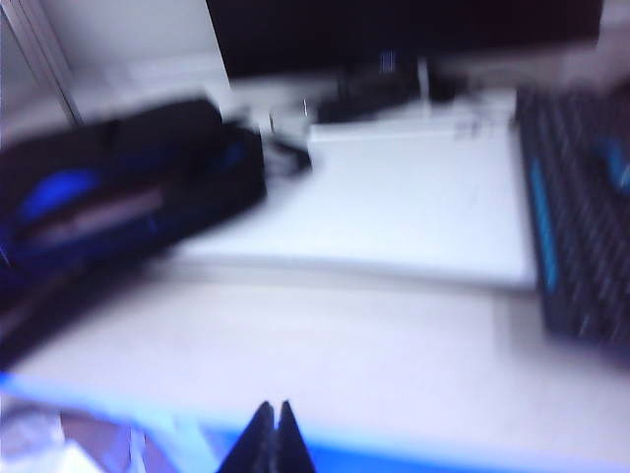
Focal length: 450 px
Prompt: What's the depth of the pale blurred strip located at (99, 220) in this frame? [centimetres]
Response: 49.6

Prompt: Could you estimate how far the surface at (528, 439) is from the camera? [centimetres]
Response: 31.4

Prompt: Is the surface at (318, 382) nearer to the camera than the surface at (64, 129), or the other way round?
Response: surface at (318, 382)

Prompt: Depth reading at the surface at (38, 146)? [centimetres]
Response: 60.6

Prompt: Report the depth value at the surface at (362, 128). [centimetres]
Response: 69.9

Prompt: depth from camera for the surface at (259, 114)
[centimetres]
Response: 84.9

Prompt: what depth is the surface at (331, 304) at
[centimetres]
Response: 46.1

